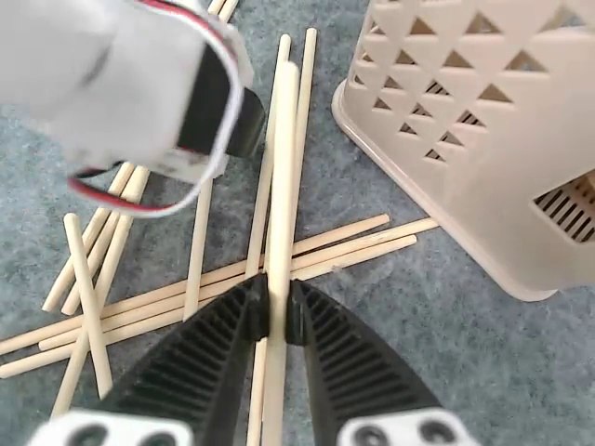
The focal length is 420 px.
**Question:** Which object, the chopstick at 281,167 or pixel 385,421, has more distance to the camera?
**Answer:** The chopstick at 281,167.

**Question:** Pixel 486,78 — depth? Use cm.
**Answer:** 13.3 cm.

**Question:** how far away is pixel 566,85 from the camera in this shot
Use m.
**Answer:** 0.113 m.

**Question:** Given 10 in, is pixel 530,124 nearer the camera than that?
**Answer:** Yes.

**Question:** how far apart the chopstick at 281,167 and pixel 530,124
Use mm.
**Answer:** 79 mm.

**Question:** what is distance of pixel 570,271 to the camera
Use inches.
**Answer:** 6.6 in.

